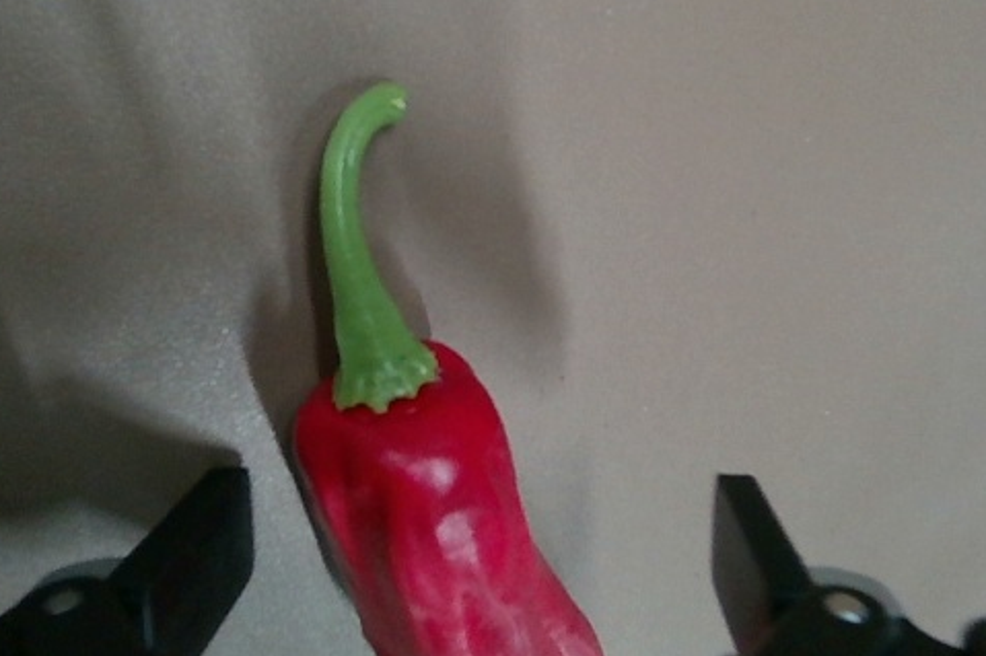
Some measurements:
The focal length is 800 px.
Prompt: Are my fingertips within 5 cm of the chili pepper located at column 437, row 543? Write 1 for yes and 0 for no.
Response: 1

